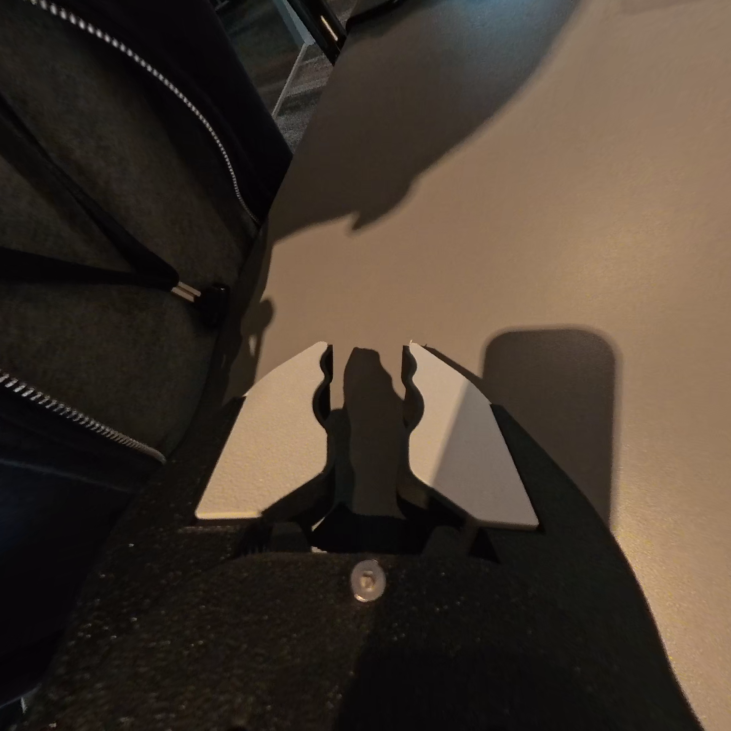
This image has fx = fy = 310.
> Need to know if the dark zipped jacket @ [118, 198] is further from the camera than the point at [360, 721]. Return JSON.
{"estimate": true}
